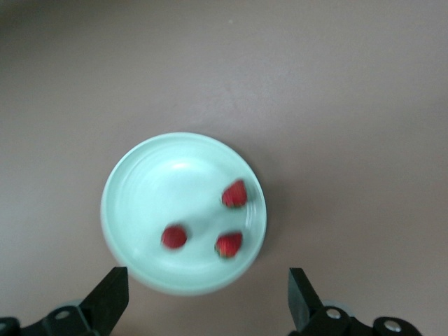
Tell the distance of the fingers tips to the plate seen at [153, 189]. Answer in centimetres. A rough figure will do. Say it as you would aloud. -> Twenty centimetres.
